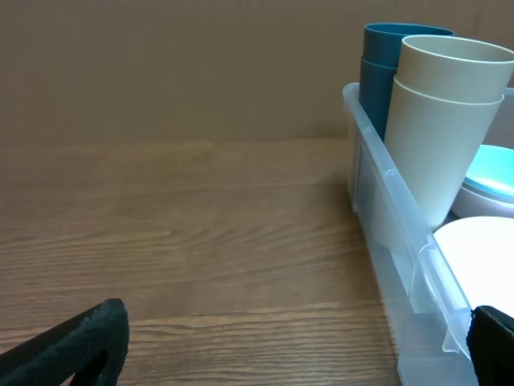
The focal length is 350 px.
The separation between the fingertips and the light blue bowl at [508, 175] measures 0.421 metres.
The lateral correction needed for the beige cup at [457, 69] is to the right.
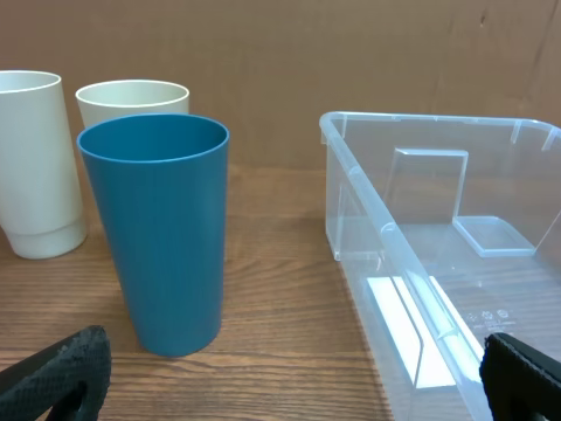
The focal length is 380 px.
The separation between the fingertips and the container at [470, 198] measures 0.419 metres.
